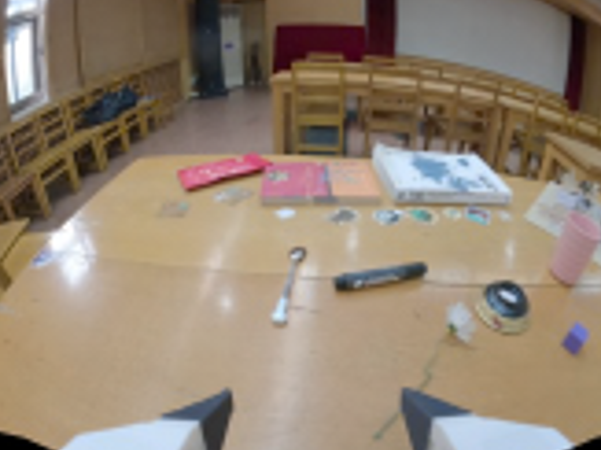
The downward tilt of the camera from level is 34°.
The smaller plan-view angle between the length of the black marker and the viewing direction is 81°.
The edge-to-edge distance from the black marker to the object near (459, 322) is 86 millimeters.
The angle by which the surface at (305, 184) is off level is 0°.
